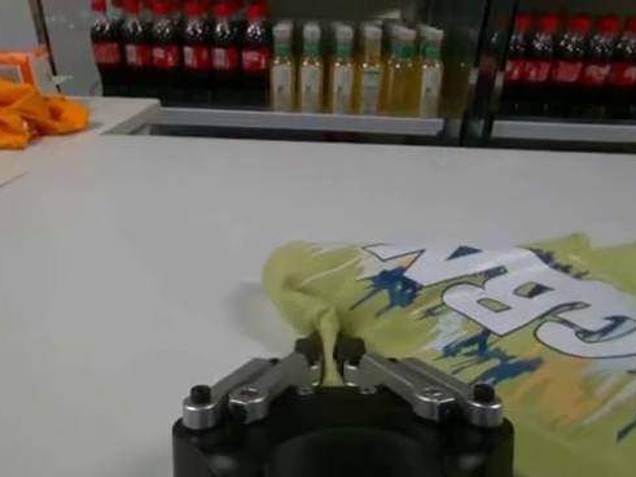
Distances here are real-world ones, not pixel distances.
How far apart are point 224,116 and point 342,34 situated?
34.1 cm

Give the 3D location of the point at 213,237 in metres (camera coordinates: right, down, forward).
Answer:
(-0.084, -0.001, 0.339)

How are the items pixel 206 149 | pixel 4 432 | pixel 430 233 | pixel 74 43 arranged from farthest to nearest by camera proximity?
1. pixel 74 43
2. pixel 206 149
3. pixel 430 233
4. pixel 4 432

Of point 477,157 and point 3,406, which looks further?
point 477,157

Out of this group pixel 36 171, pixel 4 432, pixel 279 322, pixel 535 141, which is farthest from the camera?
pixel 535 141

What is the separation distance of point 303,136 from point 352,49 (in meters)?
0.28

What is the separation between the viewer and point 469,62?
3.117ft

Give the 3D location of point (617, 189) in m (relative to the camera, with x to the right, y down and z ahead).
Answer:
(0.334, -0.054, 0.487)

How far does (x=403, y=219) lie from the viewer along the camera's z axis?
15.23 inches

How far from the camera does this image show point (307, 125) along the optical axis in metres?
1.06

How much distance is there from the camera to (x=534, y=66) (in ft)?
3.44

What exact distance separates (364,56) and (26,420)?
3.360 feet

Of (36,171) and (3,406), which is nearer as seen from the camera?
(3,406)

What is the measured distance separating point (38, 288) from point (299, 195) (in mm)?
239

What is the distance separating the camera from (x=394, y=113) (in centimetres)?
108.6

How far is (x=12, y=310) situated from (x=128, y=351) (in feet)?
0.28

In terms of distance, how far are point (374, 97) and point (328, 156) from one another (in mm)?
595

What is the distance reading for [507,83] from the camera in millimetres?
1064

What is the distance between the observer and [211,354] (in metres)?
0.23

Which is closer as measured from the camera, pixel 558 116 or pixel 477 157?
pixel 477 157

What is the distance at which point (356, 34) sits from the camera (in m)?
1.05

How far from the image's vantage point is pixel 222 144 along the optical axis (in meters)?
0.56

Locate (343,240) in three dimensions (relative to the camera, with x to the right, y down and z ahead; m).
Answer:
(0.021, 0.002, 0.349)
